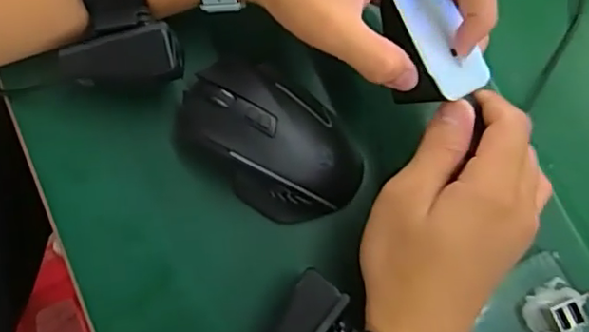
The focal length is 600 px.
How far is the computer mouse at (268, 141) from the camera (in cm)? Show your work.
Opposite edges: (195, 76), (349, 202)
True span: about 12.1 cm
Apparent span = sqrt((349 - 195)^2 + (202 - 76)^2) = 199 px
Distance from the camera = focal length * true span / apparent span = 600 * 12.1 / 199 = 36.5 cm
